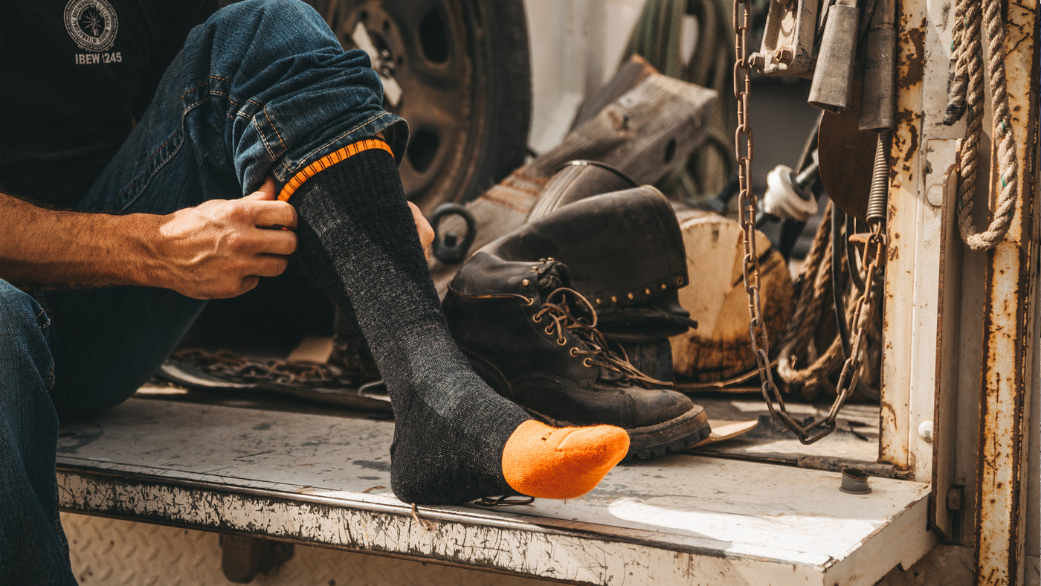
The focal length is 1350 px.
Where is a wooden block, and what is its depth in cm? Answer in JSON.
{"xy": [726, 299], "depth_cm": 198.4}
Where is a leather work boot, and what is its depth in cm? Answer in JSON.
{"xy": [561, 355], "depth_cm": 151.8}
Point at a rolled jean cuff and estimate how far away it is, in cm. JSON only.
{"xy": [338, 143], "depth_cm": 131.1}
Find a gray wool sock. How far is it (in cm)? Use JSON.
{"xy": [405, 333], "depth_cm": 130.3}
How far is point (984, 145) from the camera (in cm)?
140.2
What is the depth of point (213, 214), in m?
1.33
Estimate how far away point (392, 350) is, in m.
1.30
